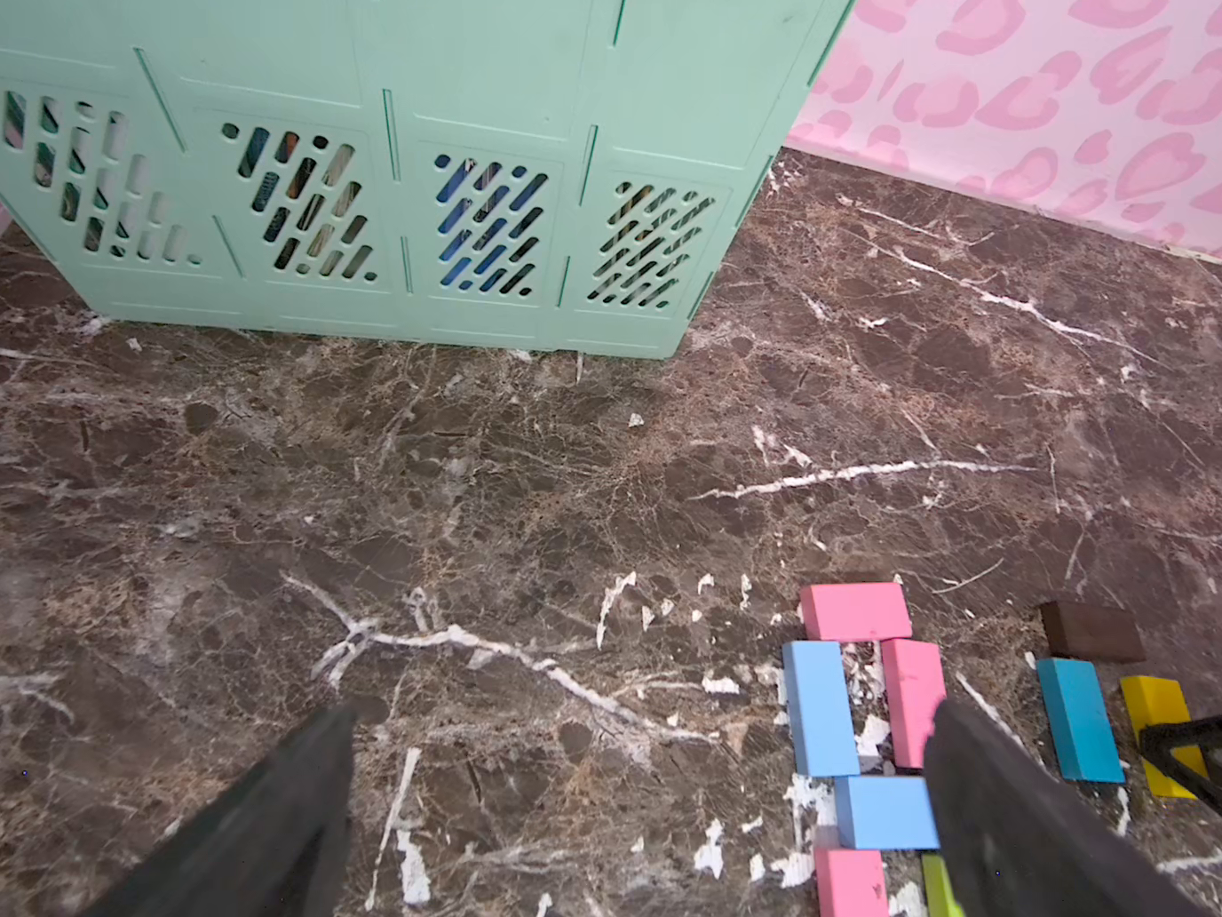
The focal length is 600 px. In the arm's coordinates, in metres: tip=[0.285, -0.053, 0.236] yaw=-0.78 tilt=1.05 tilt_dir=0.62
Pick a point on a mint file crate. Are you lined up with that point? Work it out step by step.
Mint file crate: at (364, 97)
Spot straight below the gripper: (504, 772)
Offset right in the image ≈ -0.094 m
Offset up in the image ≈ 0.205 m
Image right, in the arm's axes = (cos(yaw), sin(yaw)) = (cos(-0.78), sin(-0.78)) = (0.711, -0.703)
Image up, in the arm's axes = (-sin(yaw), cos(yaw)) = (0.703, 0.711)
Move = offset right × image right + offset up × image up = -0.094 × (0.711, -0.703) + 0.205 × (0.703, 0.711) = (0.077, 0.212) m
New position = tip + move = (0.285, -0.053) + (0.077, 0.212) = (0.362, 0.159) m
Length of the move = √(0.077² + 0.212²) = 0.226 m
Lined up (within 0.02 m)? 0.226 ≥ 0.02, so no
